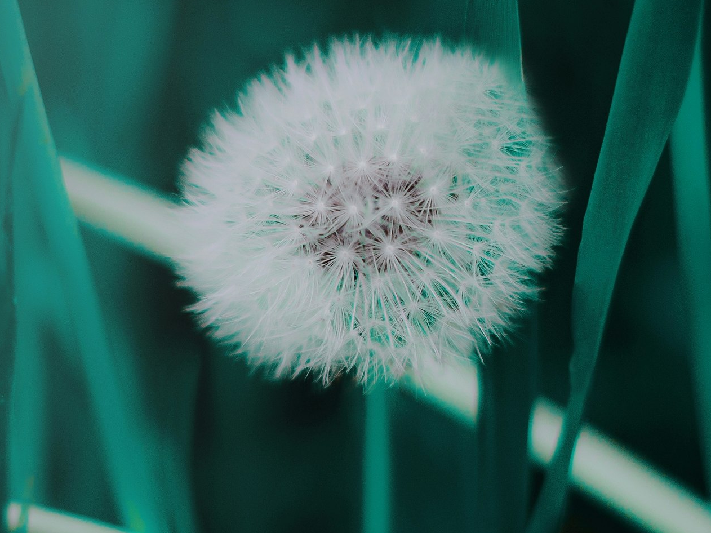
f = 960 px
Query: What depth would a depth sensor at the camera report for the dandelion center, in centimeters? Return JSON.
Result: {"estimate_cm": 11.1}
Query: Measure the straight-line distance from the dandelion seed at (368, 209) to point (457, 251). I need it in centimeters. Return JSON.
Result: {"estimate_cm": 1.1}
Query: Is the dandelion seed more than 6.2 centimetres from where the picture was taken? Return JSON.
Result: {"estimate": true}
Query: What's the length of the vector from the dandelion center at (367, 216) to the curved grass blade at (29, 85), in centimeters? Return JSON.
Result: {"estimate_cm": 4.4}
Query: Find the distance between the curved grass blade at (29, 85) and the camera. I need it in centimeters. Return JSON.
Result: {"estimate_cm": 11.5}
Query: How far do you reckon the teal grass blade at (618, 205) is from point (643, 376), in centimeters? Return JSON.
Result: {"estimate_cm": 2.3}
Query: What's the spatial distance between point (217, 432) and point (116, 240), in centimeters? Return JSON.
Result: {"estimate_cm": 2.7}
